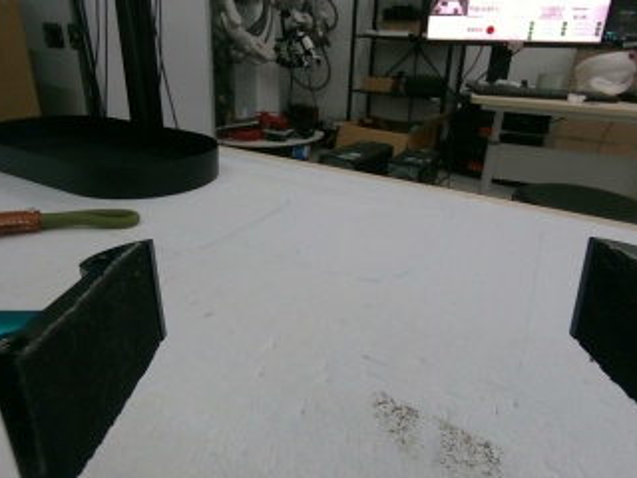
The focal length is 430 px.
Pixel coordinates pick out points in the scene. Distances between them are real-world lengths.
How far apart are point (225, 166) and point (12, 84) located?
121.7 cm

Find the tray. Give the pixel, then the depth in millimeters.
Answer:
[98, 154], 499 millimeters

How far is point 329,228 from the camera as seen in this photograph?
0.333 meters

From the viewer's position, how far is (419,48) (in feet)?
9.630

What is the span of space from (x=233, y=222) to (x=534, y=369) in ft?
0.750

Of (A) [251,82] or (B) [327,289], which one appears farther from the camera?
(A) [251,82]

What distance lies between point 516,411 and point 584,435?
0.95 inches

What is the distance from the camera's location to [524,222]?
14.15 inches

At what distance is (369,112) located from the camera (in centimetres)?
306.5

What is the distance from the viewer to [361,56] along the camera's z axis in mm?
3030

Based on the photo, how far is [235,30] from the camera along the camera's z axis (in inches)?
92.26

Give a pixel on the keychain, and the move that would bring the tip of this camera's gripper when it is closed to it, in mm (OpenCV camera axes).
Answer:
(26, 220), offset (-213, -20, 189)

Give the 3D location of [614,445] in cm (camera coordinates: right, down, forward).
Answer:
(10.9, 7.6, 15.8)

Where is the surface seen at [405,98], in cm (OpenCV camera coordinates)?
(58.7, -95.1, 292.3)

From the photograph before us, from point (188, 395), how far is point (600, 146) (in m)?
2.765

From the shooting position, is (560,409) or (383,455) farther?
(560,409)

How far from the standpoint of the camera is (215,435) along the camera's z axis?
0.157 meters

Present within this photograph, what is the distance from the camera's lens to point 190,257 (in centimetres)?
28.2

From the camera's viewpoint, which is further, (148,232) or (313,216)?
(313,216)
